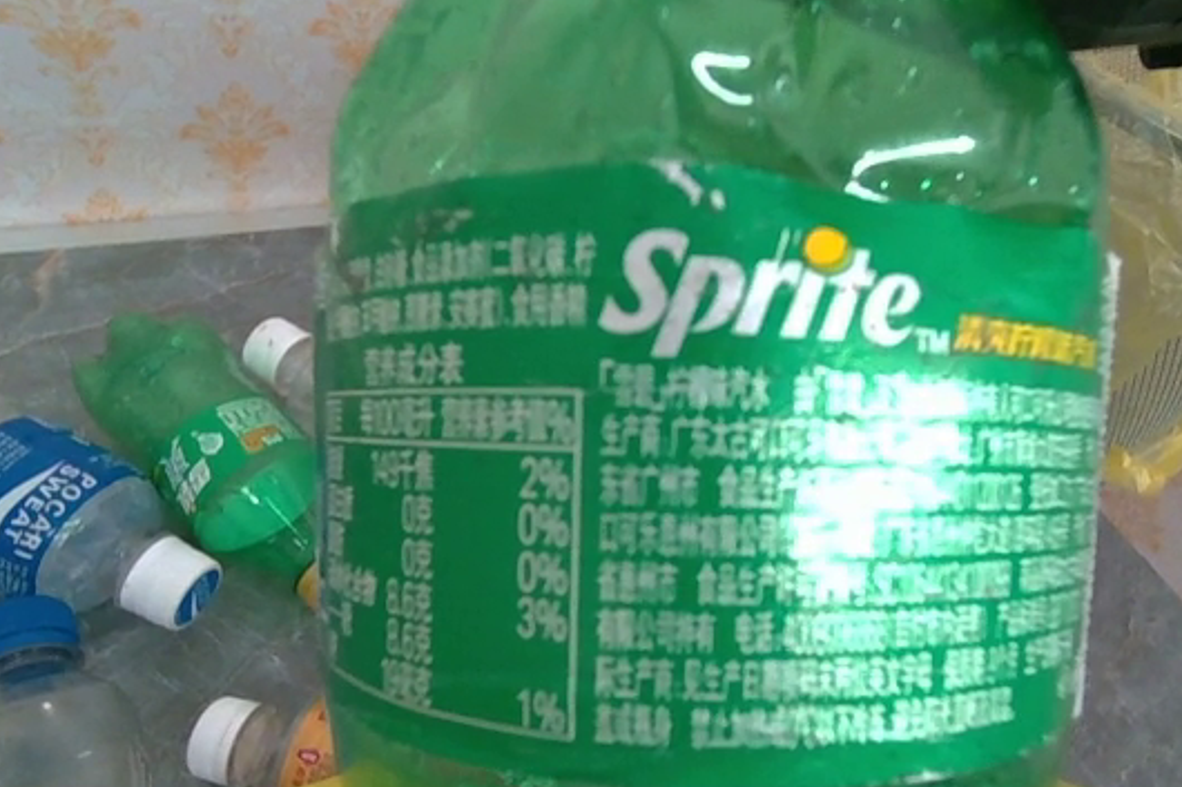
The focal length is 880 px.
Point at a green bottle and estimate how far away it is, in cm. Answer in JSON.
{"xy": [714, 324], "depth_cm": 5.5}
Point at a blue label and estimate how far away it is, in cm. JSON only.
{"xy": [36, 475], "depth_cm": 30.8}
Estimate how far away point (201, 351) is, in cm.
37.7
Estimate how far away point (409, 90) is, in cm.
6.7
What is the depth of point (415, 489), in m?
0.060
